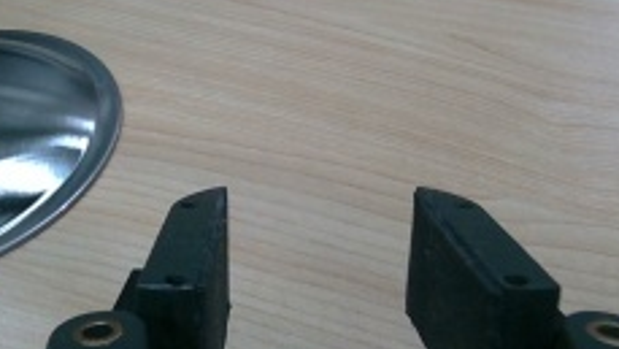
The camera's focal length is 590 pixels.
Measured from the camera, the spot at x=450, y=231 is 0.090 m away.
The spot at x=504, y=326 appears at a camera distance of 0.073 m.
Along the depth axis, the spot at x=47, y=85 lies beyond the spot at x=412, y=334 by 0.069 m.
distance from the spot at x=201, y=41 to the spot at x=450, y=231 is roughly 0.217 m
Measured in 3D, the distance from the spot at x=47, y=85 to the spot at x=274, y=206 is 0.118 m.
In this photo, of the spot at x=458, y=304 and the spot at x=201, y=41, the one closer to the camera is the spot at x=458, y=304.
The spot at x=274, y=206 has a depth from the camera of 0.214 m.
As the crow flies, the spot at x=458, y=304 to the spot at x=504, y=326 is 0.011 m.
